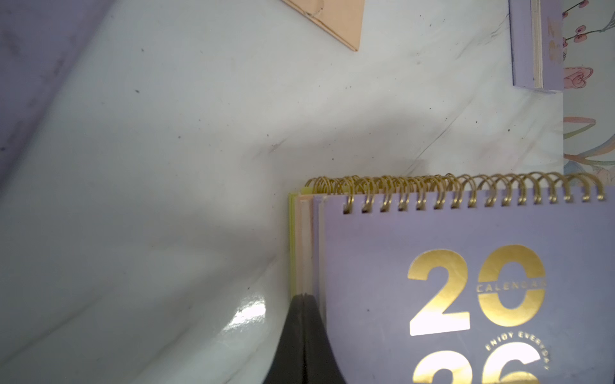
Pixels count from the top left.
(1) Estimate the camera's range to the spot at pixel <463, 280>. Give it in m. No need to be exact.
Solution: around 0.11m
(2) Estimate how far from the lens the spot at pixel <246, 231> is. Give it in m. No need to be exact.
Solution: around 0.11m
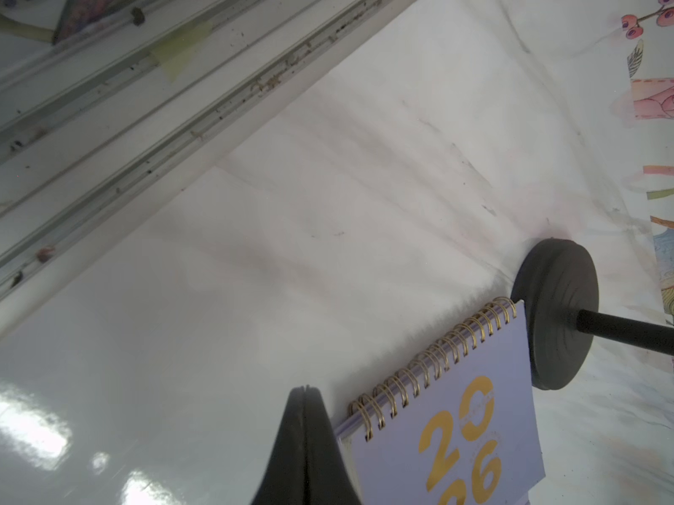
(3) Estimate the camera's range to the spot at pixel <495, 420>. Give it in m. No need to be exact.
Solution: around 0.19m
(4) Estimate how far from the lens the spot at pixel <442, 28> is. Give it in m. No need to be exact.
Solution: around 0.16m
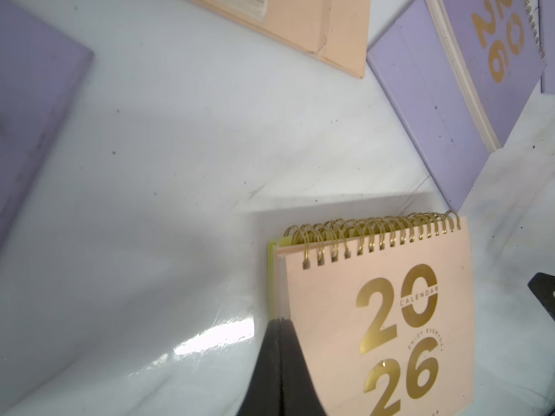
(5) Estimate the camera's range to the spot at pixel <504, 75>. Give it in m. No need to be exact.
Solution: around 0.21m
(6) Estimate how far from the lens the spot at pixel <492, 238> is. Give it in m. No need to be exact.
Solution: around 0.24m
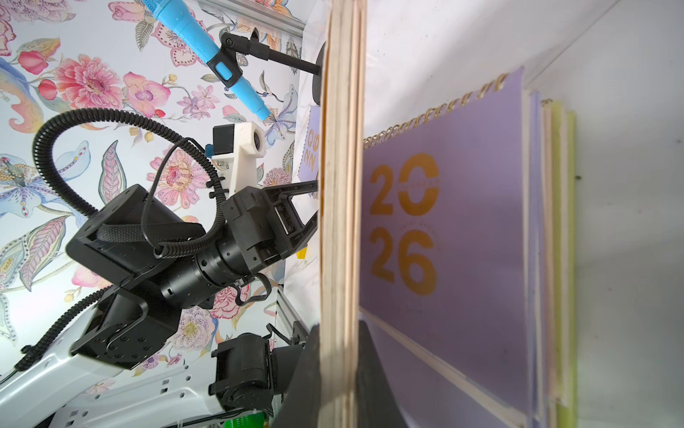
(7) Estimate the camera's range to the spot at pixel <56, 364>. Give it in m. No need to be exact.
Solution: around 0.22m
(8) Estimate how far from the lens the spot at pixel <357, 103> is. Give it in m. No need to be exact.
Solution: around 0.07m
